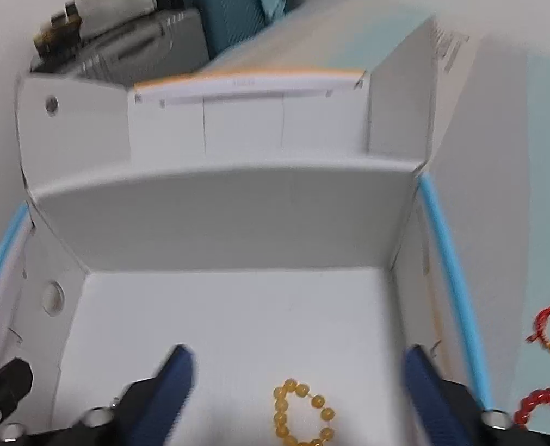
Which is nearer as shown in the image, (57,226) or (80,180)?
(80,180)

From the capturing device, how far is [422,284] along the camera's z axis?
0.684 feet

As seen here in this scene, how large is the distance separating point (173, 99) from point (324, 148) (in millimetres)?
222

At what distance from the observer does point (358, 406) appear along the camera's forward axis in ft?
0.723

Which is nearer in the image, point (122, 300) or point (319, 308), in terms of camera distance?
point (319, 308)

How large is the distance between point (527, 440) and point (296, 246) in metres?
0.242

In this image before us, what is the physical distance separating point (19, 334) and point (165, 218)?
170 mm

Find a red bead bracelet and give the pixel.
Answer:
(547, 409)

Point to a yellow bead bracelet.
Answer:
[304, 420]

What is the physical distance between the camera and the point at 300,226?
269mm

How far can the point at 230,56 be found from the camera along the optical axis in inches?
30.23

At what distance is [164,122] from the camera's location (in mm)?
448

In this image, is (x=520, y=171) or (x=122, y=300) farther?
(x=520, y=171)

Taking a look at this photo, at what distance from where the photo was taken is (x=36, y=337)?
236 mm

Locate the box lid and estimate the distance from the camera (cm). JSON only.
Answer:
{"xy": [260, 124], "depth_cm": 44.1}

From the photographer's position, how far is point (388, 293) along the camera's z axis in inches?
11.16

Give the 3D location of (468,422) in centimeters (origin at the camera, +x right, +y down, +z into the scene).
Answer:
(4.7, 4.8, 6.2)

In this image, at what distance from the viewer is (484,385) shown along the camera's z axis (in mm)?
119

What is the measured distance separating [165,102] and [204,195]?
26.7cm

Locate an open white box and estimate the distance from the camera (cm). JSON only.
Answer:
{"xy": [227, 211], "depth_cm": 26.0}

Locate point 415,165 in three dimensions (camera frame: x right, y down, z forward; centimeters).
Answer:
(9.8, -4.3, 21.9)
